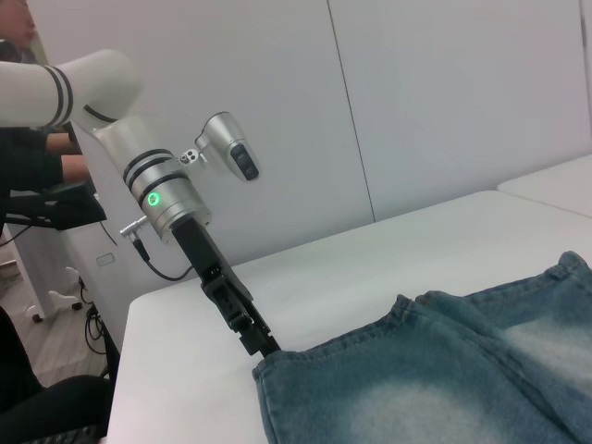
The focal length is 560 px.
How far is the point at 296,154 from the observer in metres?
0.871

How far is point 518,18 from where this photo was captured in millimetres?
889

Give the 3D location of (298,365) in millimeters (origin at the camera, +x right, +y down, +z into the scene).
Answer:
(-4, 131, 514)

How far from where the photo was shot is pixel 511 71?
91.1 centimetres

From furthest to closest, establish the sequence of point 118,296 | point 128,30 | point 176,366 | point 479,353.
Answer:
point 118,296 > point 128,30 > point 176,366 > point 479,353

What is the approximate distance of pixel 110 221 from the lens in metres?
0.826

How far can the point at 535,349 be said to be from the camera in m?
0.459

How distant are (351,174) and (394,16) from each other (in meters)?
0.245

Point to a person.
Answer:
(29, 157)

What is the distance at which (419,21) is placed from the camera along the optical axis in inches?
33.74

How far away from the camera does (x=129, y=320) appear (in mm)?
759

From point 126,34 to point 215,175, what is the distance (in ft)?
0.750

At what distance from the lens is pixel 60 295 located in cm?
345.8

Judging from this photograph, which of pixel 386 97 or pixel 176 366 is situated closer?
pixel 176 366

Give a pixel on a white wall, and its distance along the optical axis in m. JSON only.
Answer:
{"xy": [416, 111], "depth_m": 0.895}

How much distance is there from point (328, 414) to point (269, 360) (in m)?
0.096

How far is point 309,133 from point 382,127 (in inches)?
4.69

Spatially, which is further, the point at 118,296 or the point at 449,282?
the point at 118,296

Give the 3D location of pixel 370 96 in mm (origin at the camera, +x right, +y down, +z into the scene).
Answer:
(106, -197, 872)
